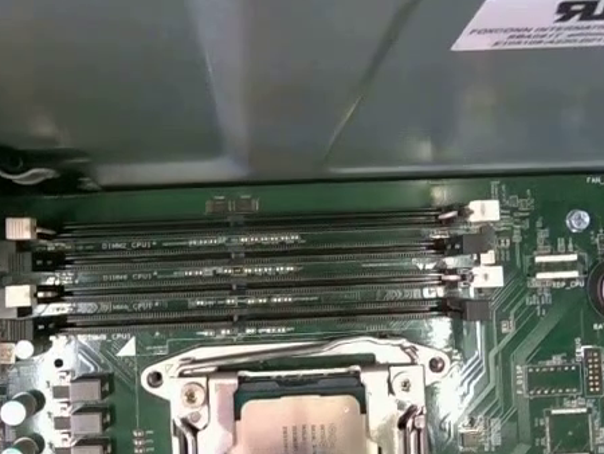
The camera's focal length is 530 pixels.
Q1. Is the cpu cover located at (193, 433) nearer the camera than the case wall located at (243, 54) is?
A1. nope

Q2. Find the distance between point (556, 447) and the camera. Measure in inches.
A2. approximately 7.1 in

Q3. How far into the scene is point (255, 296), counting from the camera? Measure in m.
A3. approximately 0.175 m

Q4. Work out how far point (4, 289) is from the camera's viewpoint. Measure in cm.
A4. approximately 16.3 cm

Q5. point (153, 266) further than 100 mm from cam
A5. yep

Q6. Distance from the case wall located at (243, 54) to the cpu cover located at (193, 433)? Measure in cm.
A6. approximately 12.5 cm

